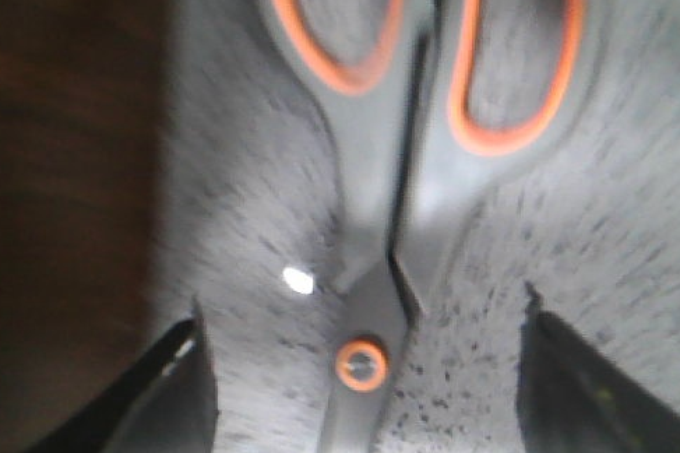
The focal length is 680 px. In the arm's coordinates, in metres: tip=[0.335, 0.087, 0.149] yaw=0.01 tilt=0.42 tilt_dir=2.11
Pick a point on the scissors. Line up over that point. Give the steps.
Scissors: at (379, 209)
Spot straight below the gripper: (405, 319)
Gap right in the image: about -0.005 m
Gap up in the image: about 0.025 m
Image right, in the arm's axes = (cos(yaw), sin(yaw)) = (cos(0.01), sin(0.01)) = (1.000, 0.010)
Image up, in the arm's axes = (-sin(yaw), cos(yaw)) = (-0.010, 1.000)
Move = gap right * image right + gap up * image up = -0.005 * (1.000, 0.010) + 0.025 * (-0.010, 1.000) = (-0.005, 0.025) m
Target = tip + move = (0.335, 0.087) + (-0.005, 0.025) = (0.330, 0.112) m
Length of the move = sqrt((-0.005)^2 + 0.025^2) = 0.025 m
Lined up before moving (within 0.02 m)? 0.025 >= 0.02, so no
